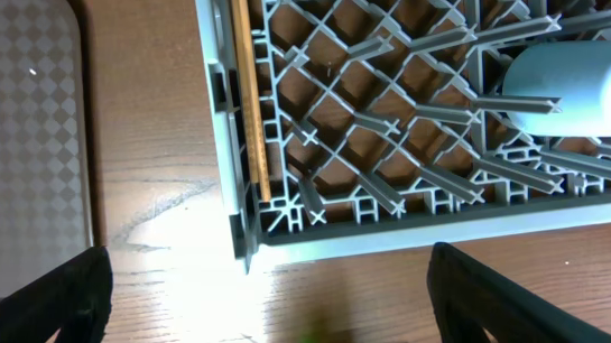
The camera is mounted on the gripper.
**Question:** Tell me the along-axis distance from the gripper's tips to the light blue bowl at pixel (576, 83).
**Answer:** 158 mm.

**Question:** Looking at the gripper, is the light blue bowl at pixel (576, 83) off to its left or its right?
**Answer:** Right.

